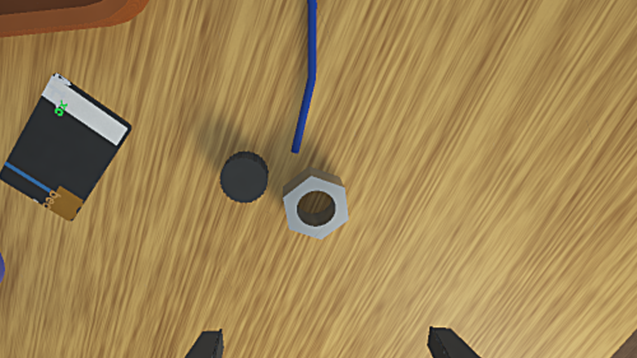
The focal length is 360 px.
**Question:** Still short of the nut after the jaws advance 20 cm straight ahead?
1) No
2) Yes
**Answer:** 1) No

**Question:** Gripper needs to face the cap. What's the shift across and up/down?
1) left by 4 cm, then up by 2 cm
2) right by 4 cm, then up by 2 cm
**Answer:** 1) left by 4 cm, then up by 2 cm

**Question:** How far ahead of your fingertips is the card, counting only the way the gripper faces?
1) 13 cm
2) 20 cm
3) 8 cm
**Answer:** 1) 13 cm

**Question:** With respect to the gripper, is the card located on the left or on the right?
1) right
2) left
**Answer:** 2) left

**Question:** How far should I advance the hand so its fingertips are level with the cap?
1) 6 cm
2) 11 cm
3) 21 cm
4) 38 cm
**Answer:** 2) 11 cm

